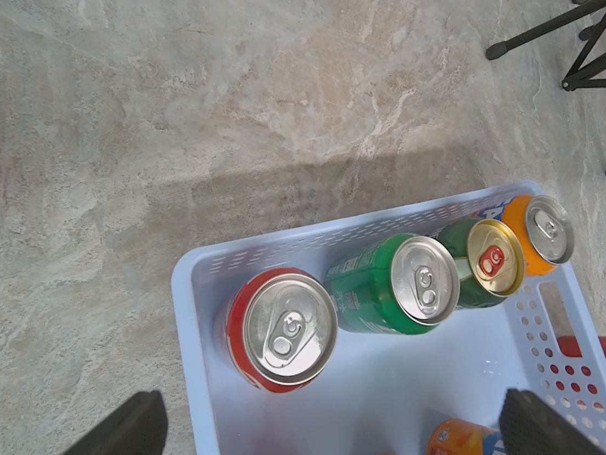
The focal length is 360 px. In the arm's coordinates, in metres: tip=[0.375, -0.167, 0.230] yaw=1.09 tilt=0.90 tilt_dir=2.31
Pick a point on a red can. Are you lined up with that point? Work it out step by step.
Red can: at (282, 331)
Spot straight below the gripper: (257, 374)
Offset right in the image ≈ 0.012 m
Offset up in the image ≈ 0.019 m
Image right, in the arm's axes = (cos(yaw), sin(yaw)) = (cos(1.09), sin(1.09)) = (0.462, 0.887)
Image up, in the arm's axes = (-sin(yaw), cos(yaw)) = (-0.887, 0.462)
Move = offset right × image right + offset up × image up = 0.012 × (0.462, 0.887) + 0.019 × (-0.887, 0.462) = (-0.011, 0.019) m
Target = tip + move = (0.375, -0.167) + (-0.011, 0.019) = (0.364, -0.148) m
Distance to move = √((-0.011)² + 0.019²) = 0.022 m
Lined up (within 0.02 m)? 0.022 ≥ 0.02, so no
